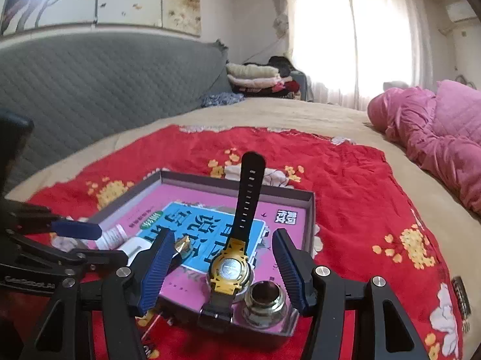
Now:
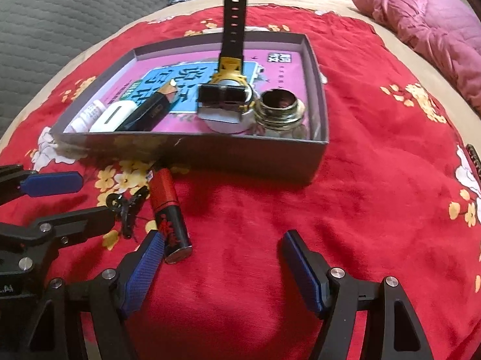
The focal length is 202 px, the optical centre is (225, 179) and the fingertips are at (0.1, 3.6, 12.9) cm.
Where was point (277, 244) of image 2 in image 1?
out of view
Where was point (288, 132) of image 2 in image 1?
[267, 318]
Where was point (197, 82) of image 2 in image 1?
[209, 238]
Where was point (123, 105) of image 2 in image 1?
[142, 246]
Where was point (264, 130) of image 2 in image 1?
[250, 313]
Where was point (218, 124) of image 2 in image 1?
[217, 294]
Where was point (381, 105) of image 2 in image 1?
[368, 271]
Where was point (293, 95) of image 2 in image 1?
[278, 289]
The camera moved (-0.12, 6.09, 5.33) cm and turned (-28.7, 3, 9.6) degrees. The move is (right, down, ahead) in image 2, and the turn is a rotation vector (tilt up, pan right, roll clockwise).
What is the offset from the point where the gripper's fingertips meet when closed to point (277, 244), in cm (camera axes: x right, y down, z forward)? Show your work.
Match in image 1: out of view, so can't triangulate
Depth by eye ≈ 11.6 cm
Right of the camera ≈ 3.2 cm
Down from the camera ≈ 4.0 cm
Offset = (right, down, depth) − fingertips = (3.2, 4.0, 11.6) − (0.1, 3.6, 12.9) = (3.1, 0.4, -1.3) cm
Between the fingers? maybe
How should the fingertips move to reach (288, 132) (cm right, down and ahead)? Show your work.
Match in image 1: (267, 318)
Lens distortion: too large to triangulate
Depth by eye ≈ 12.6 cm
Right of the camera ≈ 4.2 cm
Down from the camera ≈ -3.1 cm
Offset = (right, down, depth) − fingertips = (4.2, -3.1, 12.6) − (0.1, 3.6, 12.9) = (4.1, -6.7, -0.3) cm
Between the fingers? no
